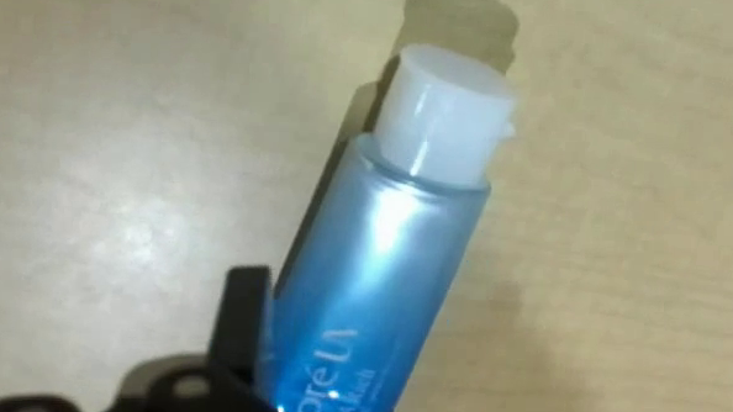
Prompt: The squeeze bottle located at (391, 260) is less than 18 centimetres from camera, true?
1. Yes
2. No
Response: 2

